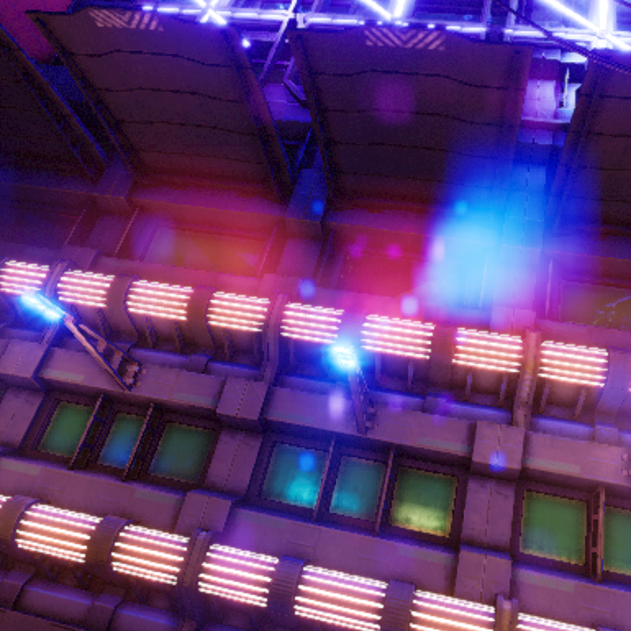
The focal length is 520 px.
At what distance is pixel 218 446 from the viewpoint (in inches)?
430

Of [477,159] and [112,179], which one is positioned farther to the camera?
[112,179]

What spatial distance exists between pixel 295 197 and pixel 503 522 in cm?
837

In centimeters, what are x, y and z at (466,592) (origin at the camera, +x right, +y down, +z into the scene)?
(250, 452, 828)

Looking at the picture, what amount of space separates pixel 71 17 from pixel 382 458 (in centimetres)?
992

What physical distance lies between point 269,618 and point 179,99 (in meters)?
10.1

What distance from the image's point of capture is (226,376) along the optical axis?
37.5 feet

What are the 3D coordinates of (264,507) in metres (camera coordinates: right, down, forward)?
(-0.88, 3.64, 10.23)

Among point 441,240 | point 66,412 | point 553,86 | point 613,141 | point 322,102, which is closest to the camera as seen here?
point 613,141

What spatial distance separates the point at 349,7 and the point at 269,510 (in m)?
15.2

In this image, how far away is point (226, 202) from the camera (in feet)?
43.2

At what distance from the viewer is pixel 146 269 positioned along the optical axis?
12.7m

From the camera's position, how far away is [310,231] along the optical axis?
12.5m

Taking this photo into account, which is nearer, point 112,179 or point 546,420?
point 546,420

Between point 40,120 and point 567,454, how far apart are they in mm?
13806

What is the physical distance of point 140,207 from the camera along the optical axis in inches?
546

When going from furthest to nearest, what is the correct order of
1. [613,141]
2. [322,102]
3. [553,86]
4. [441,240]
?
[553,86], [441,240], [322,102], [613,141]

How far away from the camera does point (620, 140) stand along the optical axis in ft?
28.8

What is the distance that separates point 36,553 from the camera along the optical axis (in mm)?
10055

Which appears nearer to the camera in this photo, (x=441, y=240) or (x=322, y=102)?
(x=322, y=102)

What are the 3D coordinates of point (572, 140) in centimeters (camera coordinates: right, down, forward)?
(480, -327, 912)

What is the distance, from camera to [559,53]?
42.9 ft

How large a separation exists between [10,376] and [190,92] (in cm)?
700
